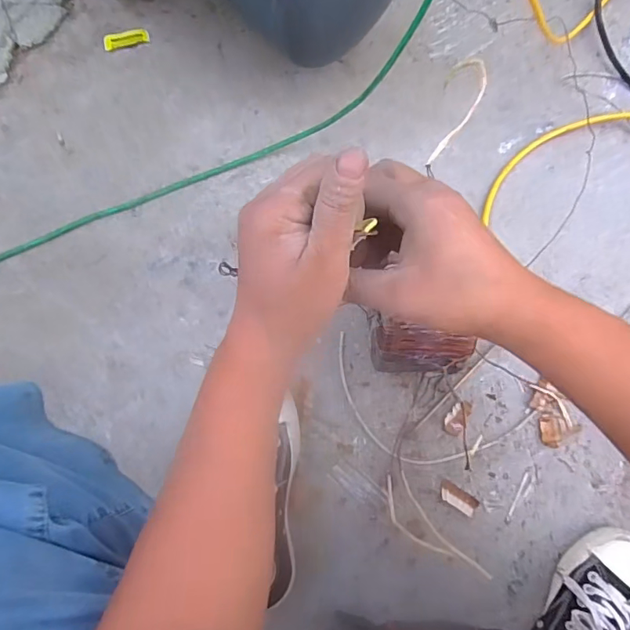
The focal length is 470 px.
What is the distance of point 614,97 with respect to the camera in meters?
0.71

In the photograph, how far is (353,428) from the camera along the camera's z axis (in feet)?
1.98

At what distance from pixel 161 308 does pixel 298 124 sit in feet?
1.09

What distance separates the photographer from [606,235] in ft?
2.17

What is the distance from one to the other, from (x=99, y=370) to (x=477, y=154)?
0.60m

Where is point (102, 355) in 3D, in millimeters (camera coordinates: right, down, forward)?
(-278, 53, 618)

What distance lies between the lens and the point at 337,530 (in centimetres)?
57.8

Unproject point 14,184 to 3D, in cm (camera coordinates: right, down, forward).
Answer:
(-41.2, -17.9, 64.8)

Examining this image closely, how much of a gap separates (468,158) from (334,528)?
53.7 cm

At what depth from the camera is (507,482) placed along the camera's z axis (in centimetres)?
59.1

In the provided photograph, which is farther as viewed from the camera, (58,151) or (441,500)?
(58,151)

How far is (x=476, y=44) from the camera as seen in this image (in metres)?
0.72

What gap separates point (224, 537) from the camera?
25.4 cm

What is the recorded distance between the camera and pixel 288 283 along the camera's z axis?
0.25 metres

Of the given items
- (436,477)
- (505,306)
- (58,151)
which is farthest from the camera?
(58,151)

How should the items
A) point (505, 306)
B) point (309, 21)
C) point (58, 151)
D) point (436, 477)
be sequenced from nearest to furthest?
point (505, 306), point (309, 21), point (436, 477), point (58, 151)

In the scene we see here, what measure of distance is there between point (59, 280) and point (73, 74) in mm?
310

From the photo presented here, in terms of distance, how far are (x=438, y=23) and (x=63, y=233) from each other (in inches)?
24.96

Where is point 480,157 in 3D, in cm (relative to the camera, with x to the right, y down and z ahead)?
(24.0, -22.8, 68.3)

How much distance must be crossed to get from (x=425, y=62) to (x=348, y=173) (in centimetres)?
60.1

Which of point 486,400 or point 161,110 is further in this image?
point 161,110

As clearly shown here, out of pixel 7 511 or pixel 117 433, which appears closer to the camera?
pixel 7 511

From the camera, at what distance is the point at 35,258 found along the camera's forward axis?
633 millimetres
